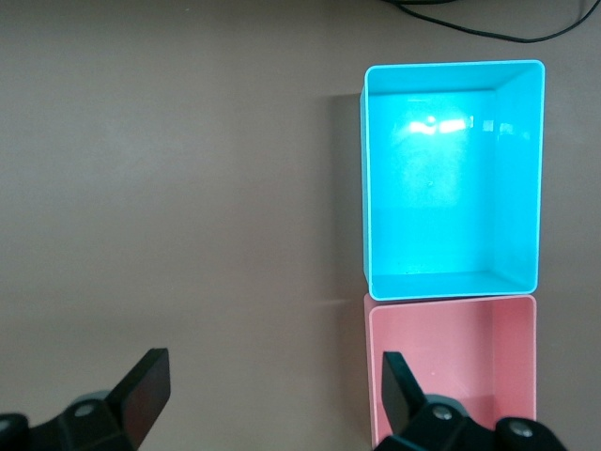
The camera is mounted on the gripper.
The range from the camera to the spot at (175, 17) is 56.5 cm.
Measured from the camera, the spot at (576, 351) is 62.5 cm away.
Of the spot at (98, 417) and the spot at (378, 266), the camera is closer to the spot at (98, 417).
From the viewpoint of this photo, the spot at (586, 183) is 59.5 cm away.
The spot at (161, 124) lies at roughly 58.3 cm from the camera.
